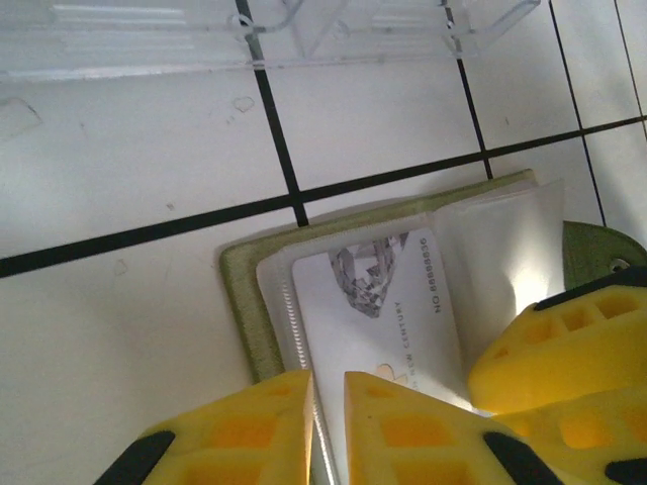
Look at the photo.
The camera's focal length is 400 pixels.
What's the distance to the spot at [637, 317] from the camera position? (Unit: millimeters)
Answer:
approximately 111 millimeters
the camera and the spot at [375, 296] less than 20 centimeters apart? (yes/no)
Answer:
yes
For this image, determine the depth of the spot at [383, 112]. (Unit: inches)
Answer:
approximately 5.7 inches
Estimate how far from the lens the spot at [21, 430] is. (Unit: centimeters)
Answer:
approximately 8.0 centimeters
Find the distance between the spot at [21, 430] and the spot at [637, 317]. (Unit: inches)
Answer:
approximately 6.0 inches
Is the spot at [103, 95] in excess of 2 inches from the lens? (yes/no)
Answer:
yes
